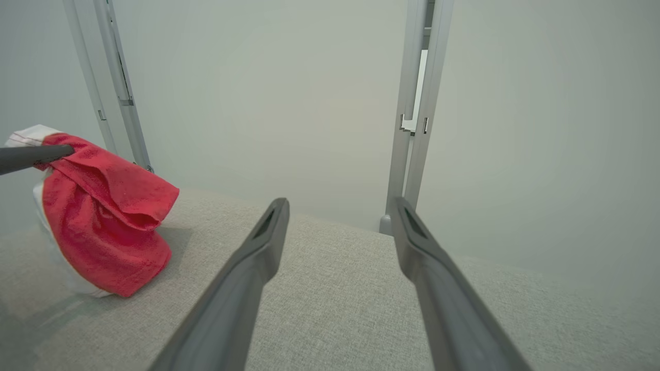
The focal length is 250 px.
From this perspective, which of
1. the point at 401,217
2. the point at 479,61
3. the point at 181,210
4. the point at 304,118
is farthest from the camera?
the point at 304,118

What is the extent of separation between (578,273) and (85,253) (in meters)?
0.817

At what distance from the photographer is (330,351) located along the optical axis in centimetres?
20.5

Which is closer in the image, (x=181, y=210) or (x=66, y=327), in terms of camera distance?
(x=66, y=327)

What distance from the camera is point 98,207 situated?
0.756 feet

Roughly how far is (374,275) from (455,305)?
0.241m

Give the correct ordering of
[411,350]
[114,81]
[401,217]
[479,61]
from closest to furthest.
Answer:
1. [401,217]
2. [411,350]
3. [479,61]
4. [114,81]

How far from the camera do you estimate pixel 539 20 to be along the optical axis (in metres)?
0.420

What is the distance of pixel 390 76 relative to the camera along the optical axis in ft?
1.841

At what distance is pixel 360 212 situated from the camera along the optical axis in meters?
0.713

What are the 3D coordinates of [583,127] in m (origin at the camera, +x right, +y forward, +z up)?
(0.458, 0.441, 0.104)

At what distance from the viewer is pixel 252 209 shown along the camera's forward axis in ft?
1.490

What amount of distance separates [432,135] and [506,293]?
368 mm

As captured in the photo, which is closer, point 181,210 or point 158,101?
point 181,210

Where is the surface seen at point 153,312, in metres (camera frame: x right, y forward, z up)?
(-0.167, 0.236, -0.121)

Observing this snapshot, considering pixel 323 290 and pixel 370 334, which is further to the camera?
pixel 323 290

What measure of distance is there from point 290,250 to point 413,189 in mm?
397

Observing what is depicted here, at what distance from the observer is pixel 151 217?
0.857 ft

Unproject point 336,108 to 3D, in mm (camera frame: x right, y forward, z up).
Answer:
(18, 637, 190)

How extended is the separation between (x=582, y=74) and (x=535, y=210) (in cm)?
26.5

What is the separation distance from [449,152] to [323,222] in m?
0.333

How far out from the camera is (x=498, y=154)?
51.6 centimetres

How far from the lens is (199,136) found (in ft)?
2.860
